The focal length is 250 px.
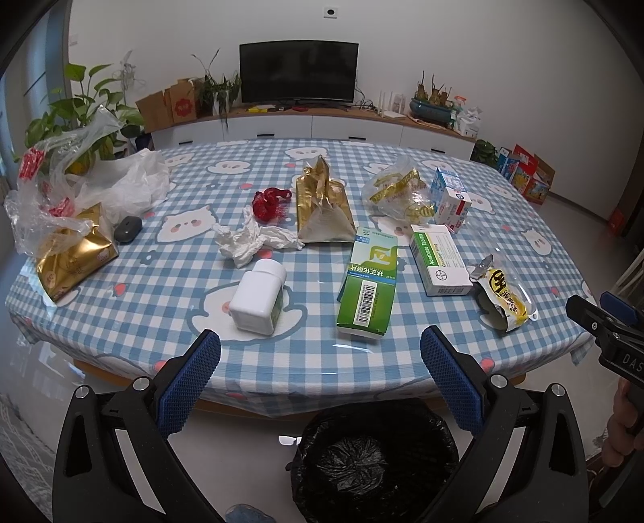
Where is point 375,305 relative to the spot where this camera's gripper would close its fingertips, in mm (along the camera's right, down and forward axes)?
(51, 3, 90)

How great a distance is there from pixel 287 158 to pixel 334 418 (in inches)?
20.40

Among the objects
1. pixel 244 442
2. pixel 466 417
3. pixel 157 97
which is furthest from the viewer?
pixel 157 97

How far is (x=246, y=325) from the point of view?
0.736 ft

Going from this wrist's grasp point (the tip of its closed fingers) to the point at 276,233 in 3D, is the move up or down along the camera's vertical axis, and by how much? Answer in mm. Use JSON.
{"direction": "up", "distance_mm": 75}

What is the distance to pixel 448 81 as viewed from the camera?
1209 mm

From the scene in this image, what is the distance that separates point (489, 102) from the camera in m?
1.275

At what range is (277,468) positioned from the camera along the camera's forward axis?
0.453 m

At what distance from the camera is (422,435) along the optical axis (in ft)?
1.169

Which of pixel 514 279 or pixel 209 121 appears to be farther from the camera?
pixel 209 121

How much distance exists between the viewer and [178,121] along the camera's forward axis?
3.999 ft

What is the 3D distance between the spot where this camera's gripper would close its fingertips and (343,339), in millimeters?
115

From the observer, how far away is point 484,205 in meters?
0.444

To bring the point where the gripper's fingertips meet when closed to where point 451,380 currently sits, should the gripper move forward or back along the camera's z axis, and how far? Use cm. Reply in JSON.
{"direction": "back", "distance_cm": 5.5}

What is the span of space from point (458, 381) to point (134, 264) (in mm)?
381

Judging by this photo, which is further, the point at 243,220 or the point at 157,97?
the point at 157,97

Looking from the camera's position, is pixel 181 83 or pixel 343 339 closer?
pixel 343 339

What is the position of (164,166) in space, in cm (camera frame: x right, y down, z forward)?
(-33.3, -20.9, 42.4)

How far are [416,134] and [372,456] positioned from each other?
1658mm

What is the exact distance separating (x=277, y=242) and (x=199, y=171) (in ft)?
1.047

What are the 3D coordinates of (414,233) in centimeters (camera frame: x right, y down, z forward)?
(13.0, -4.3, 32.1)

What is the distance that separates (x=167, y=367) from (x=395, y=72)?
5.966ft

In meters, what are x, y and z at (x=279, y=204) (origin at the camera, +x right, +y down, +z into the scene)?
(-0.059, -0.088, 0.357)

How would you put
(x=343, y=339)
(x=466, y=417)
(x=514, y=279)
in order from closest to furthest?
(x=466, y=417)
(x=343, y=339)
(x=514, y=279)

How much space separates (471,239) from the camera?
0.358 m

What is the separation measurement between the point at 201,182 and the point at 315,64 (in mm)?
1287

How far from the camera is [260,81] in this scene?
1211 mm
